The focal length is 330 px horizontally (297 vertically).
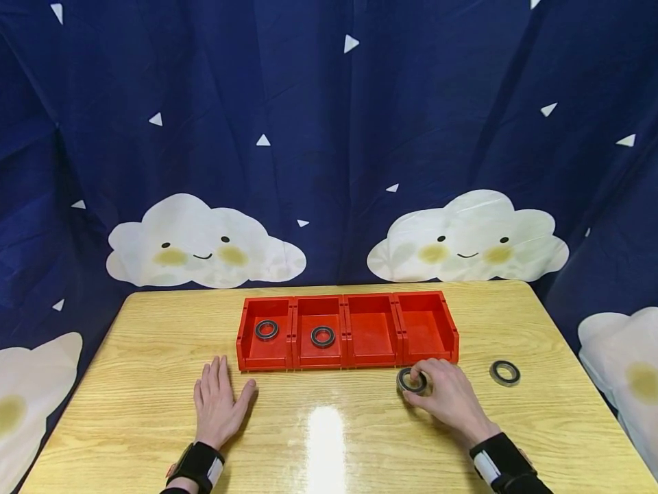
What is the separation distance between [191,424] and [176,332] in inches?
8.70

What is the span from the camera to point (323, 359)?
67.7 centimetres

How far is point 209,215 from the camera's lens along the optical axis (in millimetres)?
666

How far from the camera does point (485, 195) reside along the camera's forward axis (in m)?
0.636

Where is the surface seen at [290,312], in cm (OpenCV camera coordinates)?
(-8.0, 15.1, 67.7)

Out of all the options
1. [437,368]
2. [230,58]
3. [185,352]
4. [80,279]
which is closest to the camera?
[230,58]

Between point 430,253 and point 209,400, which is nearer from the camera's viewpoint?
point 209,400

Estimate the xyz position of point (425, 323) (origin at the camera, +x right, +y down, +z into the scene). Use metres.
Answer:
(0.211, 0.188, 0.729)

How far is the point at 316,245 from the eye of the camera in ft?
2.355

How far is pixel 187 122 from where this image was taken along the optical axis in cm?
51.7

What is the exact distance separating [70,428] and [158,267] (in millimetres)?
365

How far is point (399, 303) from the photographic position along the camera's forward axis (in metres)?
0.684

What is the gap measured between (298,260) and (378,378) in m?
0.320

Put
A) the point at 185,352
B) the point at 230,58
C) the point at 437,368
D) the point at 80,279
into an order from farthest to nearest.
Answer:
1. the point at 185,352
2. the point at 80,279
3. the point at 437,368
4. the point at 230,58

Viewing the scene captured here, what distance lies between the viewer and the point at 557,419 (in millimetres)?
583

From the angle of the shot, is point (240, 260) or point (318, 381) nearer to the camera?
point (318, 381)

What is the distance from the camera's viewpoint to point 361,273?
788mm

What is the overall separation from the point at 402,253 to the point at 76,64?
2.168 ft

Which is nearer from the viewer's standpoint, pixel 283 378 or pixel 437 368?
pixel 437 368

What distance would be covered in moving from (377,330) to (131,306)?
0.590m

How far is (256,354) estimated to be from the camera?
68.9 cm

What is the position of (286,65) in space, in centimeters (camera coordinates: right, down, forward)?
(-6.1, -28.8, 46.7)

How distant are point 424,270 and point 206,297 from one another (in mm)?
535
